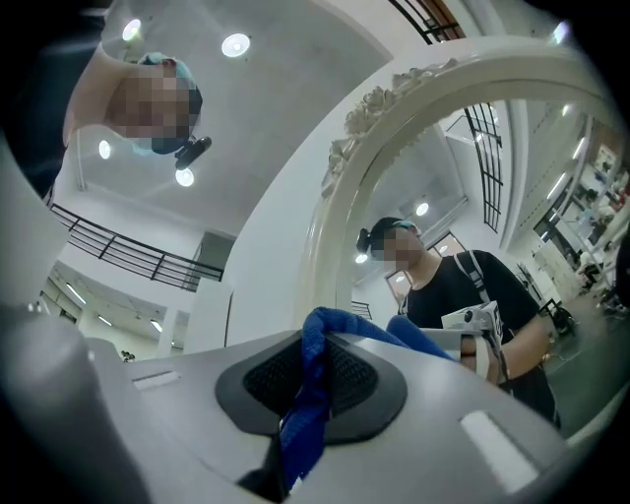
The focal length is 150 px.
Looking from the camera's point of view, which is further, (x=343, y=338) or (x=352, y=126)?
(x=352, y=126)

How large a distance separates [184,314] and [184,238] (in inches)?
87.32

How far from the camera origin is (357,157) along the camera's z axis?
0.200 m

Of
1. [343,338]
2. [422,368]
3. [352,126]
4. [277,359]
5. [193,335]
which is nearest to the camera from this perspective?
[422,368]

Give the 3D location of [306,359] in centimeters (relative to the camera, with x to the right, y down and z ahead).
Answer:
(-0.5, 7.1, 8.8)

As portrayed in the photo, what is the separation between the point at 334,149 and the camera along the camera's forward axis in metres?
0.217

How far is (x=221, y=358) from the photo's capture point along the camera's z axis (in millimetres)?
56

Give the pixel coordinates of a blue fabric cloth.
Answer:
(306, 412)

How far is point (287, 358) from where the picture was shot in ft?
0.261

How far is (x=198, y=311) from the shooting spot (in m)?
0.852

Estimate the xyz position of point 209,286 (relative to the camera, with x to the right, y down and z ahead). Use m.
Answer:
(-0.799, 0.250, 0.986)

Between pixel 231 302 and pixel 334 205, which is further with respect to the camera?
pixel 231 302

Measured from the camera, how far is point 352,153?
0.655 ft

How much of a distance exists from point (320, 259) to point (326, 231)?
0.040 meters

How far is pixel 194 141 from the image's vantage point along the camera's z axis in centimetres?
24.8

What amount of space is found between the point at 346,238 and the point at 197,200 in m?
4.858

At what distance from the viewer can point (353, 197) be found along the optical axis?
21.4 centimetres

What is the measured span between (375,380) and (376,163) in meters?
0.265
